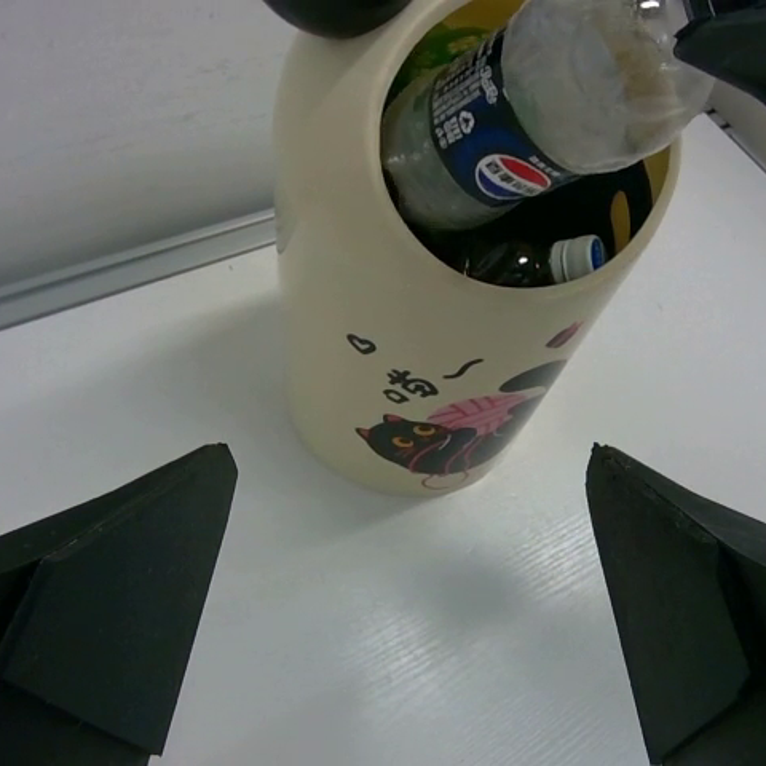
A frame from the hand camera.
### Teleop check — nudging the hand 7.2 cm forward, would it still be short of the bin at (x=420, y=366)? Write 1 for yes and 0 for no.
1

